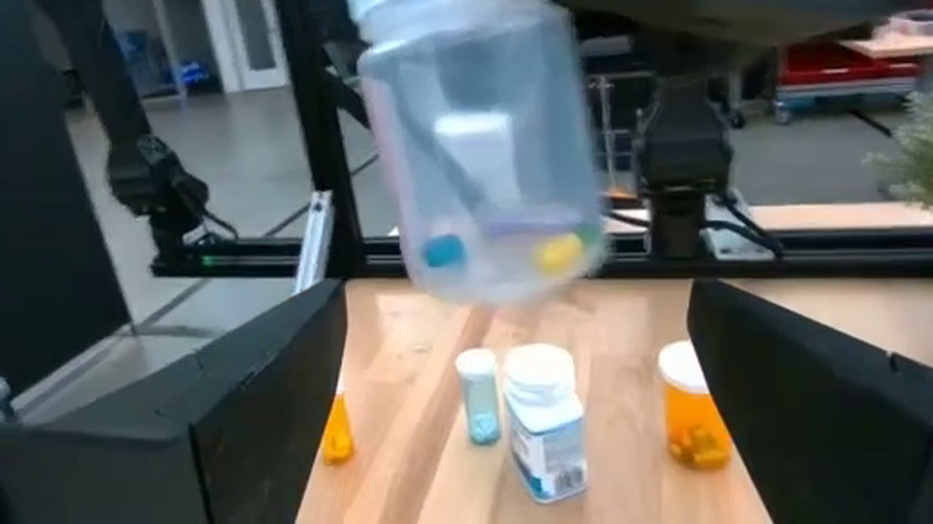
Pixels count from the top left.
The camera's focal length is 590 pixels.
Operator: If this image were projected onto a see-through screen, is the white cap at pixel column 680, row 369 on the left or right for viewers behind the screen? Return JSON.
Robot: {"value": "left"}
Operator: Suppose a toy car drives from the white cap at pixel column 680, row 369 straight to the photo's right side. Does it have to cross the middle of the photo? Return JSON.
Robot: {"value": "no"}
